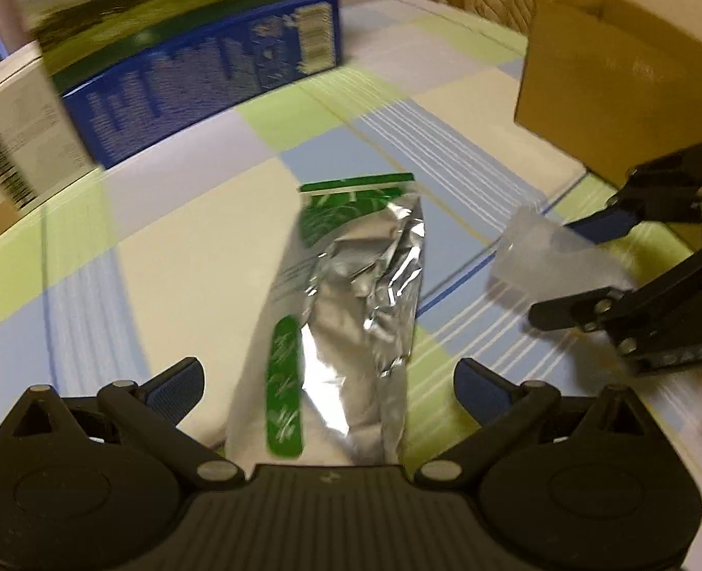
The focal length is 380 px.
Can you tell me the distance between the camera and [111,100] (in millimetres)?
256

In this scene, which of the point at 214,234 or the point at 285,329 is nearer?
the point at 285,329

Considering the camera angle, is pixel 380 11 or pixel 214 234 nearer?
pixel 214 234

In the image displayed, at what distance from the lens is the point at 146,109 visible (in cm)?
28.3

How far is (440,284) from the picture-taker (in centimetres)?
22.3

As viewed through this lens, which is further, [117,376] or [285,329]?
[117,376]

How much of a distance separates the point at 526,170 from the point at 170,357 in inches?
11.37

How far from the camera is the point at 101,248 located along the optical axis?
0.247 metres

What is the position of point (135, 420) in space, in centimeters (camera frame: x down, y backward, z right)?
(3.1, -7.2, -4.8)

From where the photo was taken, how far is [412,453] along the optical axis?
17.3cm

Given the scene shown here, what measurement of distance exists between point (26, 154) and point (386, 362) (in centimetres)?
34.5

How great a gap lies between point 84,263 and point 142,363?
10.7 cm

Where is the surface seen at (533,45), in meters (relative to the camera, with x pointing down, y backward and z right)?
(-0.191, -0.241, 0.152)

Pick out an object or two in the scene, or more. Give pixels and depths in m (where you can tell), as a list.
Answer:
- open cardboard box (598, 71): 0.211 m
- blue milk carton (197, 71): 0.288 m
- silver foil pouch (341, 313): 0.170 m
- checked tablecloth (187, 261): 0.237 m
- white-and-brown box (7, 159)

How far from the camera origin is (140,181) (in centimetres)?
28.5

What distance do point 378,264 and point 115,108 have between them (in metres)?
0.272

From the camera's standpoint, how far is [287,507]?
53 millimetres

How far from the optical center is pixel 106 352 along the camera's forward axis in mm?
201
